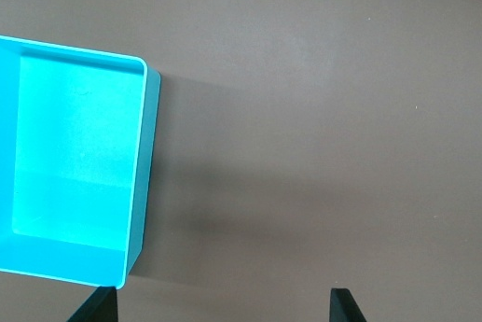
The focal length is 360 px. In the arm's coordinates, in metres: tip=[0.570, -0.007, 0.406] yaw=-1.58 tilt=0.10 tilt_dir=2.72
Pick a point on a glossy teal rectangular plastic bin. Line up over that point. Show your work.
Glossy teal rectangular plastic bin: pixel (135, 165)
Where the gripper would land: (252, 152)
Gap right in the image ≈ -0.148 m
Gap up in the image ≈ 0.001 m
Image right, in the arm's axes = (cos(yaw), sin(yaw)) = (cos(-1.58), sin(-1.58)) = (-0.009, -1.000)
Image up, in the arm's axes = (-sin(yaw), cos(yaw)) = (1.000, -0.009)
Move = gap right × image right + gap up × image up = -0.148 × (-0.009, -1.000) + 0.001 × (1.000, -0.009) = (0.002, 0.148) m
Goal = tip + move = (0.570, -0.007) + (0.002, 0.148) = (0.572, 0.141) m
Length of the move = √(0.002² + 0.148²) = 0.148 m
Lined up to begin with (within 0.02 m)? 0.148 ≥ 0.02, so no
